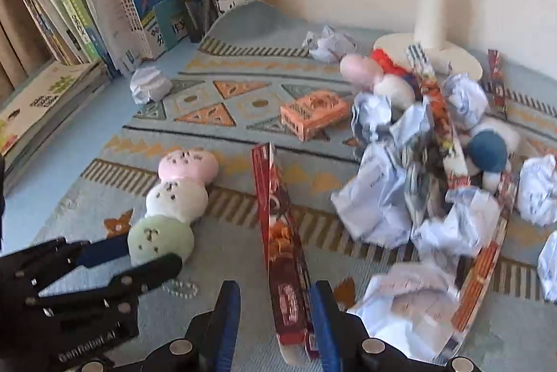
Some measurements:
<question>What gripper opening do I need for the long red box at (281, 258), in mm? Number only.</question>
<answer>25</answer>
